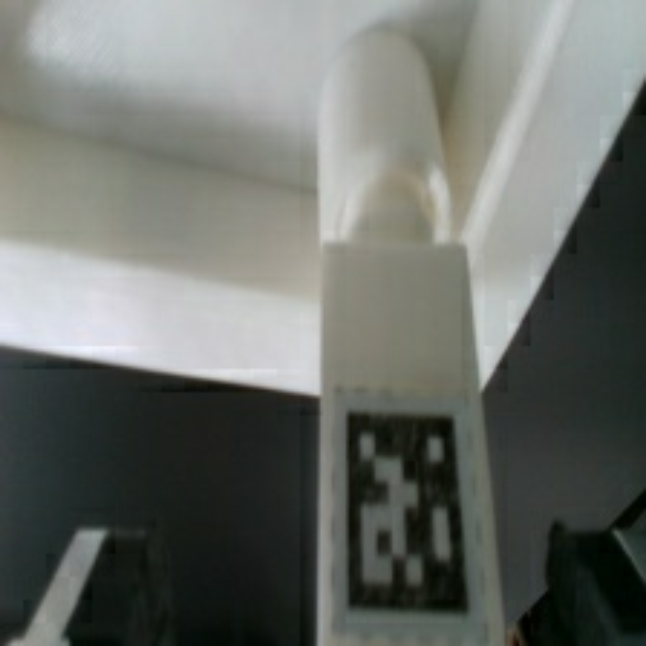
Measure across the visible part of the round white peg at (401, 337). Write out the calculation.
Actual span: about 2.9 cm
Edge pixels: (324, 337), (471, 337)
Apparent span = 471 - 324 = 147 px
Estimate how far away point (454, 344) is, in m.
0.089
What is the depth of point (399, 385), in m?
0.087
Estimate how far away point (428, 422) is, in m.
0.085
